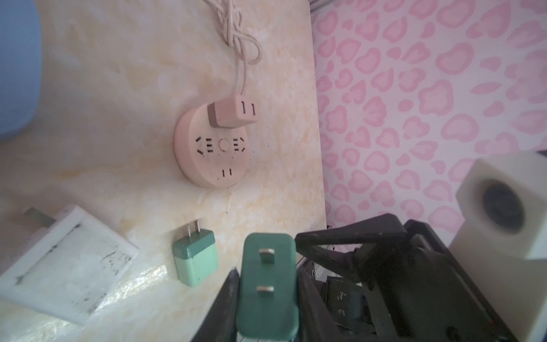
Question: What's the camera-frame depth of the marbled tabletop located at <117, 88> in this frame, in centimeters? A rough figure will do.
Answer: 17 cm from the camera.

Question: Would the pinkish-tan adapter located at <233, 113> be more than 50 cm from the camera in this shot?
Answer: No

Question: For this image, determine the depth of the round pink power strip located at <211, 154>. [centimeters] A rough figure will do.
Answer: It's about 23 cm away.

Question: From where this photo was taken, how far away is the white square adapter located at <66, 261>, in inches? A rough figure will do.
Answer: That's 5 in.

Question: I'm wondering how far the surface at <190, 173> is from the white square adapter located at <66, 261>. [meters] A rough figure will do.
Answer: Straight line: 0.12 m.

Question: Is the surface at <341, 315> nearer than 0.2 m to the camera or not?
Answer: No

